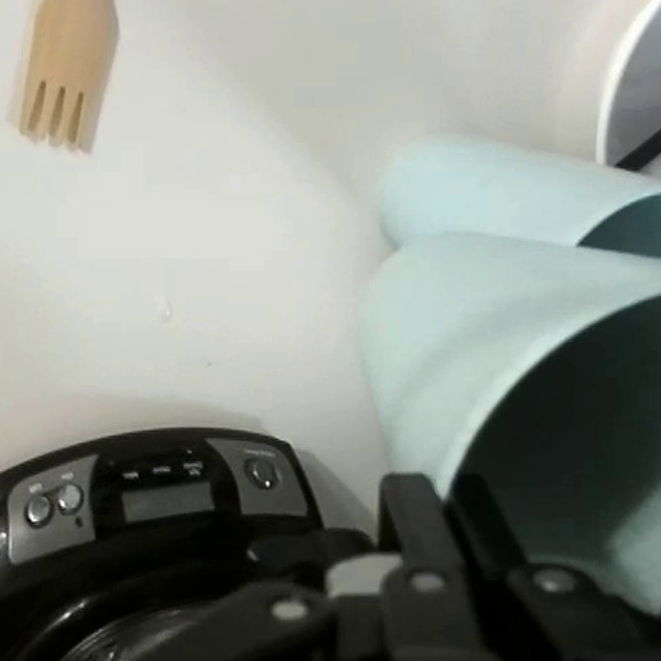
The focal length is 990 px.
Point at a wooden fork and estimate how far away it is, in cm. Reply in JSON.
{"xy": [73, 38], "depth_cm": 33.7}
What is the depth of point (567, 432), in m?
0.249
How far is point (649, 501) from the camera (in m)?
0.225
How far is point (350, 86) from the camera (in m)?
0.383
